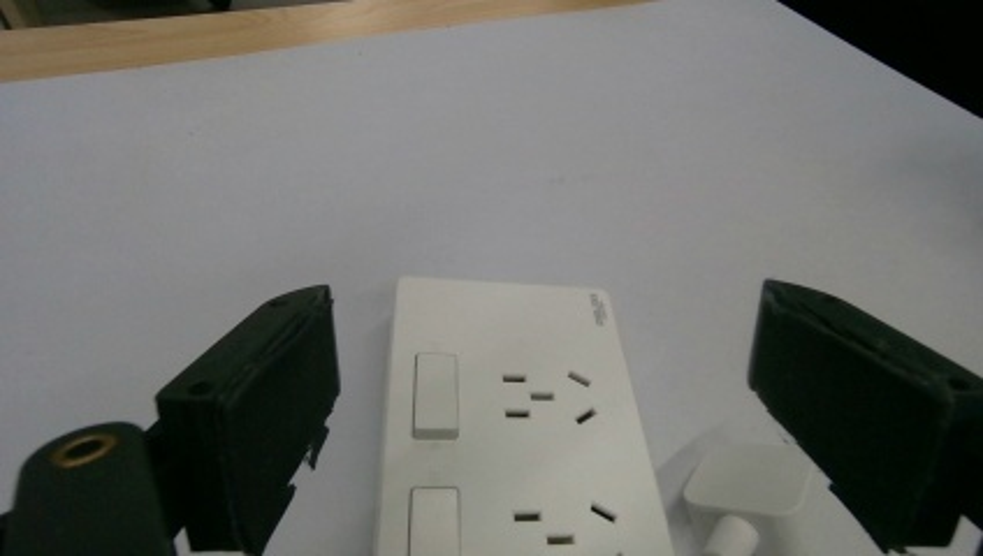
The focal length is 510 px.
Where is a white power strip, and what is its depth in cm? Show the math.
Location: (511, 427)
Edges: (386, 417), (638, 417)
Span in pixels = 638 - 386 = 252 px
Physical span ≈ 8.4 cm
Distance = focal length × physical span / span in pixels = 510 × 8.4 / 252 = 17.0 cm
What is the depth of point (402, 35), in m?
0.357
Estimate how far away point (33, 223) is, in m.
0.205
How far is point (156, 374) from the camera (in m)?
0.175
